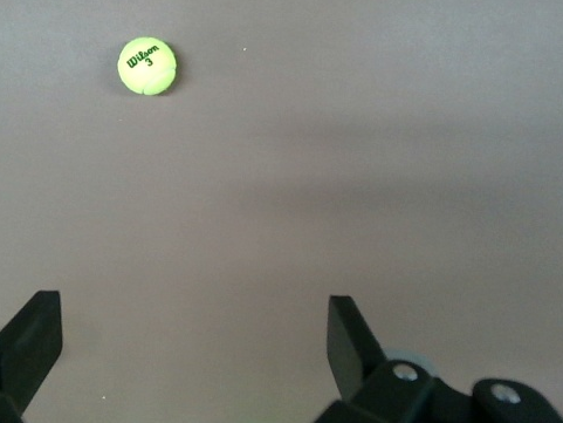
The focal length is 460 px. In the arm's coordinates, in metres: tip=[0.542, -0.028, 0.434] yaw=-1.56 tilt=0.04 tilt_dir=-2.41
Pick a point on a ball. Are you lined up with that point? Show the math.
Ball: pixel (148, 67)
Spot straight below the gripper: (207, 156)
Offset right in the image ≈ -0.065 m
Offset up in the image ≈ 0.114 m
Image right, in the arm's axes = (cos(yaw), sin(yaw)) = (cos(-1.56), sin(-1.56)) = (0.011, -1.000)
Image up, in the arm's axes = (-sin(yaw), cos(yaw)) = (1.000, 0.011)
Move = offset right * image right + offset up * image up = -0.065 * (0.011, -1.000) + 0.114 * (1.000, 0.011) = (0.113, 0.066) m
New position = tip + move = (0.542, -0.028) + (0.113, 0.066) = (0.655, 0.038) m
Length of the move = sqrt(0.113^2 + 0.066^2) = 0.131 m
Lined up (within 0.02 m)? 0.131 >= 0.02, so no
